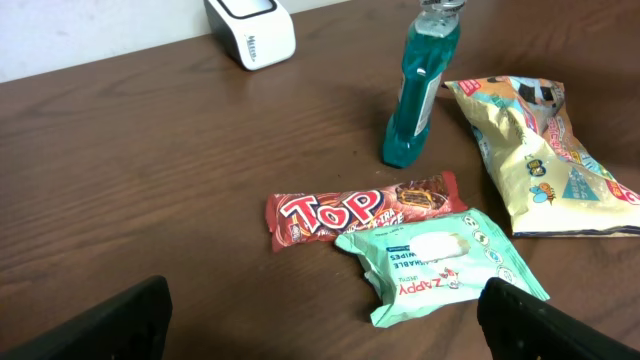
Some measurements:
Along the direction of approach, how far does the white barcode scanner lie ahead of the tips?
0.392 metres

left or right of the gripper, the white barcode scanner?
left

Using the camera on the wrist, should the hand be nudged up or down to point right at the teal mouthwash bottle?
up

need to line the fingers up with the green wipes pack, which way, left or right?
right

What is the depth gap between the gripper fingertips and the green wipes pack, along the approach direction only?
0.103 metres

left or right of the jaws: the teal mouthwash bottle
right

